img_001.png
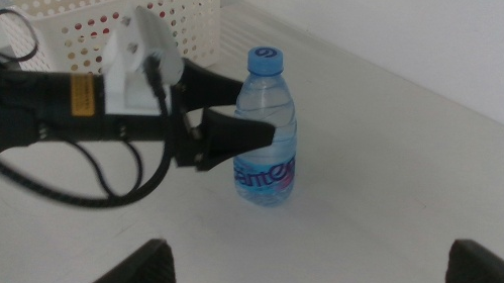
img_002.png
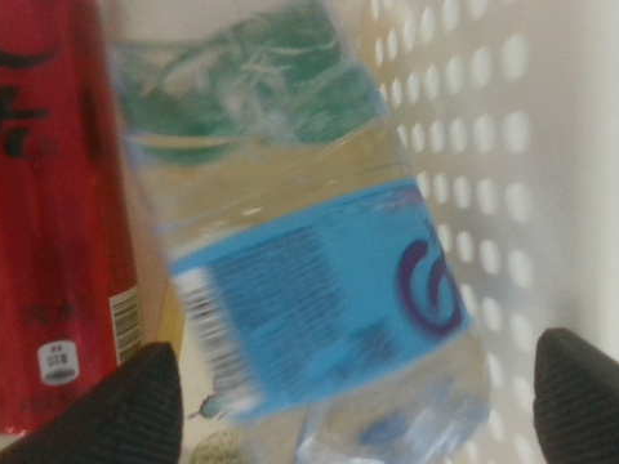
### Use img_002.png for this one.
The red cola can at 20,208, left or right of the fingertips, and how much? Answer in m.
0.094 to the left

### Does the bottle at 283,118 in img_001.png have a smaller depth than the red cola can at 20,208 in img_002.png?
no

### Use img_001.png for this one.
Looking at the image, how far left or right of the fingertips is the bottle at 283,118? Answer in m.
0.013 to the left

